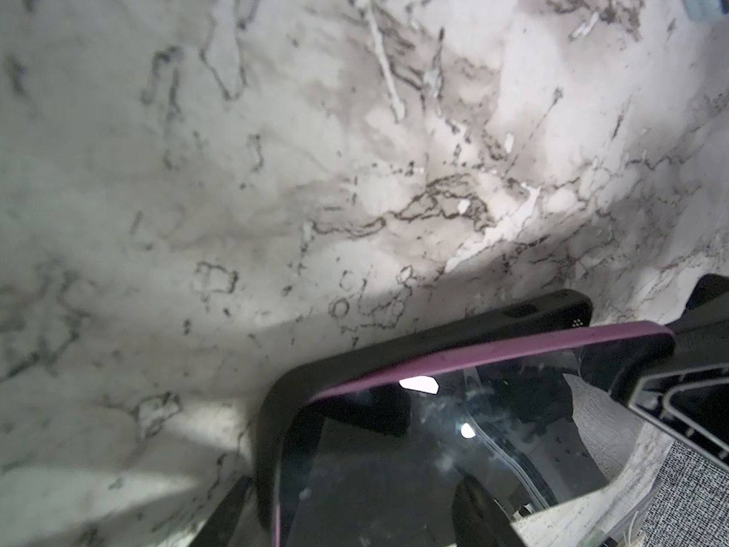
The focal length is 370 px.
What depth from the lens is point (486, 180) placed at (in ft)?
0.379

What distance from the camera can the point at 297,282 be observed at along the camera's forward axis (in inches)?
3.40

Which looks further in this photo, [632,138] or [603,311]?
[603,311]

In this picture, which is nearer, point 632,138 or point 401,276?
point 401,276

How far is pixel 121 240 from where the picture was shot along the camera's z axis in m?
0.063

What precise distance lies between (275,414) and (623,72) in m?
0.163

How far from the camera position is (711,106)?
207 mm

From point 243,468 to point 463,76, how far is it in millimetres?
109

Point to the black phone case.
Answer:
(551, 305)

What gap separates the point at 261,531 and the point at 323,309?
0.176 feet

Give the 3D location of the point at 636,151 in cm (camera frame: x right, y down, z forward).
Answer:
(12.0, -5.0, 17.1)

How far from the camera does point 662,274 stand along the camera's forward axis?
25.2 centimetres

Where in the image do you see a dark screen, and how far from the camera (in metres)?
[413, 464], 0.103 metres

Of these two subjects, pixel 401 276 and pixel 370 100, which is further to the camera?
pixel 401 276

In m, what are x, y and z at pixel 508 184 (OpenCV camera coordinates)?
(0.046, -0.026, 0.123)

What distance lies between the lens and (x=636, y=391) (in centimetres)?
13.6

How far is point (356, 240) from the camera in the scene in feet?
0.304

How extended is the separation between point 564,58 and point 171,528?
0.537 feet

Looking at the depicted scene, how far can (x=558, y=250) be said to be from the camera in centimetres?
15.6
